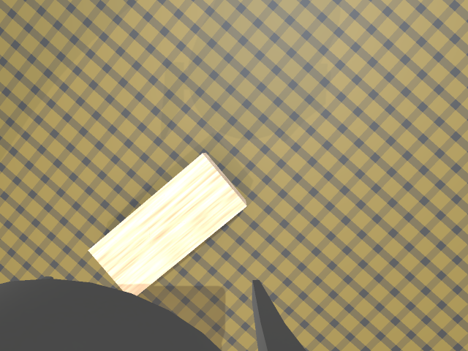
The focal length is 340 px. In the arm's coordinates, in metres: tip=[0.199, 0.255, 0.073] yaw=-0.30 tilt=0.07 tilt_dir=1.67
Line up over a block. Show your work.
Block: pixel (168, 225)
Spot straight below the gripper: (185, 231)
Error right in the image ~ -0.012 m
Error up in the image ~ 0.004 m
Image right, in the arm's axes = (cos(yaw), sin(yaw)) = (cos(-0.30), sin(-0.30)) = (0.955, -0.296)
Image up, in the arm's axes = (-sin(yaw), cos(yaw)) = (0.296, 0.955)
Move = error right * image right + error up * image up = -0.012 * (0.955, -0.296) + 0.004 * (0.296, 0.955) = (-0.010, 0.007) m
Goal = tip + move = (0.199, 0.255) + (-0.010, 0.007) = (0.189, 0.262) m
Distance to move = sqrt((-0.010)**2 + 0.007**2) = 0.012 m
Lined up to begin with (within 0.02 m)? 0.012 < 0.02, so yes
